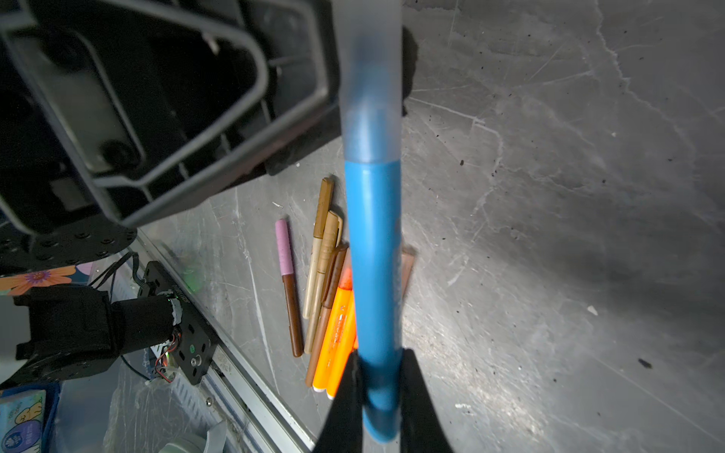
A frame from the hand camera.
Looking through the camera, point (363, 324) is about 7.8cm away.
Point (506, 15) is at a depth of 20.1cm.
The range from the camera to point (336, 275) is 24.2cm.
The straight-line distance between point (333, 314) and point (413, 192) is 12.9cm.
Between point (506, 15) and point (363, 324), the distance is 24.3cm.
